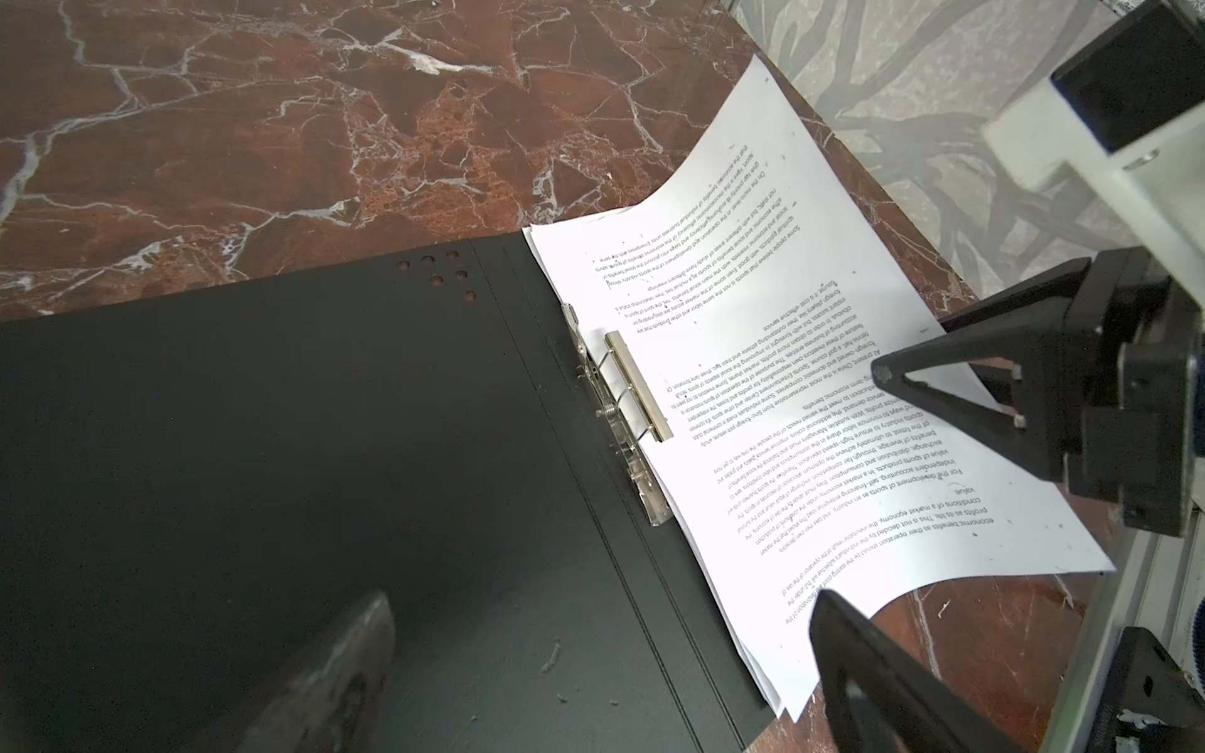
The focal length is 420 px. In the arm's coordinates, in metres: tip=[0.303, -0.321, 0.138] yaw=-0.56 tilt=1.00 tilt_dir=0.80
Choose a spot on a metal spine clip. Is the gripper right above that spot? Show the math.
Metal spine clip: pixel (609, 411)
Where the gripper would land: (516, 623)
Error right in the picture ≈ 0.046 m
Error up in the picture ≈ 0.103 m
Picture right, in the arm's axes = (cos(yaw), sin(yaw)) = (cos(-0.56), sin(-0.56)) = (0.847, -0.531)
Picture up, in the arm's axes = (-sin(yaw), cos(yaw)) = (0.531, 0.847)
Move = error right × picture right + error up × picture up = 0.046 × (0.847, -0.531) + 0.103 × (0.531, 0.847) = (0.094, 0.063) m
Goal = tip + move = (0.303, -0.321) + (0.094, 0.063) = (0.397, -0.258) m
Distance to move = √(0.094² + 0.063²) = 0.113 m
Lined up (within 0.02 m)? 0.113 ≥ 0.02, so no
